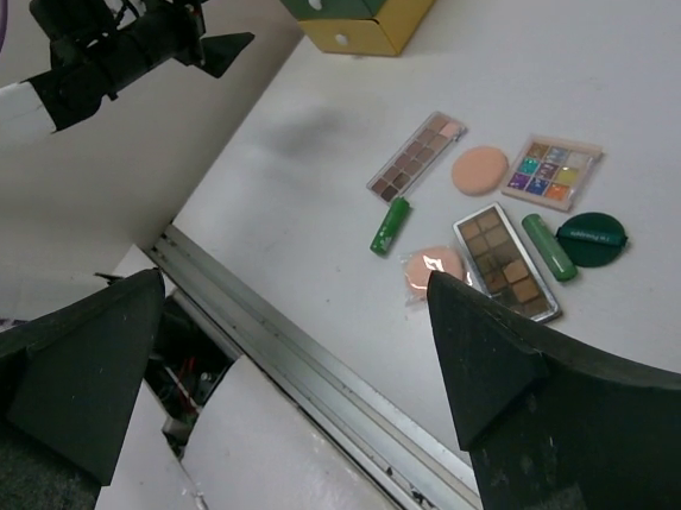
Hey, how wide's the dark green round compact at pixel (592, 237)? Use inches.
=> 1.9 in, roughly.
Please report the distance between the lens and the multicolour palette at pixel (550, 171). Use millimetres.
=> The depth is 454 mm.
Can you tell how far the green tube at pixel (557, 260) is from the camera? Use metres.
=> It's about 0.401 m away.
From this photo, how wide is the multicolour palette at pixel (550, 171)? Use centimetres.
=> About 6.8 cm across.
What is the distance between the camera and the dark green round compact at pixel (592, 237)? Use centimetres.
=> It's 39.8 cm away.
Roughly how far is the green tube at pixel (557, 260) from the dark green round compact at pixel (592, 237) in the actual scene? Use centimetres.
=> It comes to 3.5 cm.
